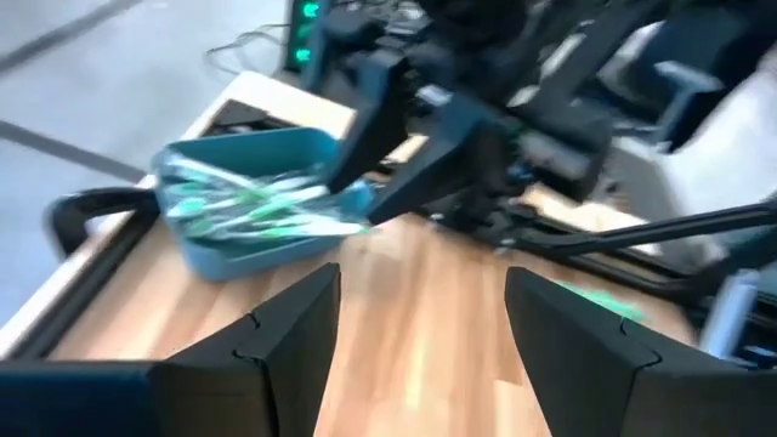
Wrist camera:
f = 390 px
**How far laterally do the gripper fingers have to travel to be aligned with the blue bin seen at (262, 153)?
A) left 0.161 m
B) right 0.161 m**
A

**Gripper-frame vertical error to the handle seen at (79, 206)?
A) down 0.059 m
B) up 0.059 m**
A

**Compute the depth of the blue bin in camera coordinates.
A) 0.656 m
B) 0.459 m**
B

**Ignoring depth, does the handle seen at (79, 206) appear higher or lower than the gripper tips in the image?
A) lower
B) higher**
B

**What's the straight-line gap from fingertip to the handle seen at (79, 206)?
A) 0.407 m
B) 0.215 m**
A

